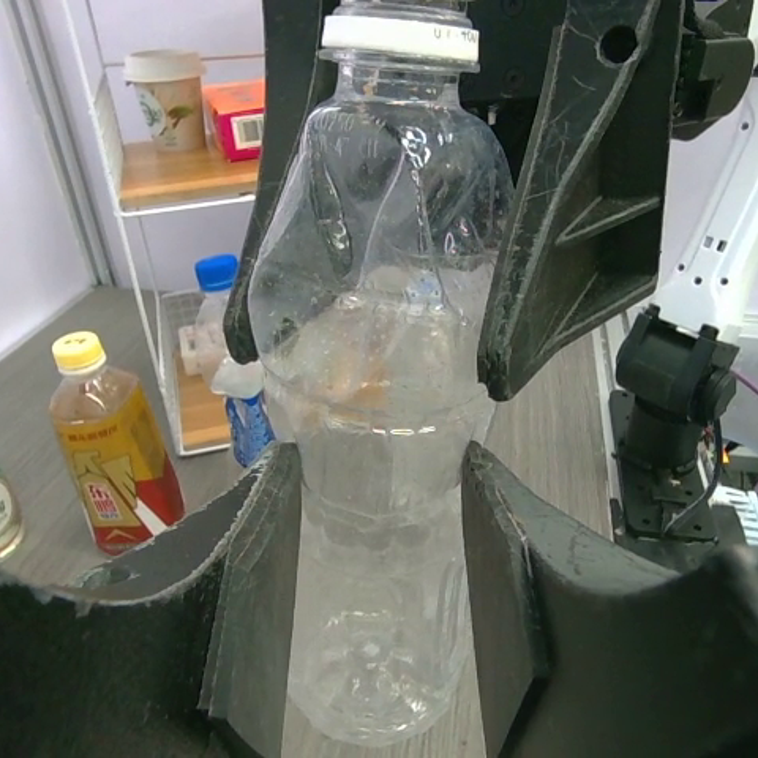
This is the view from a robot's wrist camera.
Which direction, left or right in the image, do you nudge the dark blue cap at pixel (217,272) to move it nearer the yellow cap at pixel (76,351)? left
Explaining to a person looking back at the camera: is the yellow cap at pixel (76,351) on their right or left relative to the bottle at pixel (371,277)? right
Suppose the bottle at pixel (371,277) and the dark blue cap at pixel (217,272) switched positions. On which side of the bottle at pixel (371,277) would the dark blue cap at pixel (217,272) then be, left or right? right
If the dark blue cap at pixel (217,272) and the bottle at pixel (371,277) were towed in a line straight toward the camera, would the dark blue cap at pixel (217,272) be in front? no
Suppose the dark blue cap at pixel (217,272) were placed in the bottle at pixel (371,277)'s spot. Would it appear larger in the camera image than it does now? yes
